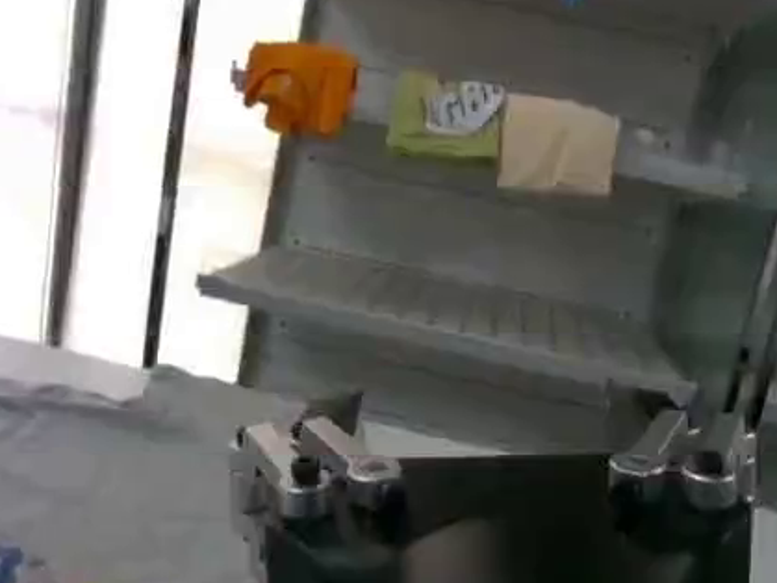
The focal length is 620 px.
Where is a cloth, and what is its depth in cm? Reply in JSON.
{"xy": [303, 75], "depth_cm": 101.1}
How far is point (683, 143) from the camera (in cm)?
137.8
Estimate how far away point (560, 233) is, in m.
1.402
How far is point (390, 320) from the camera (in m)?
1.067
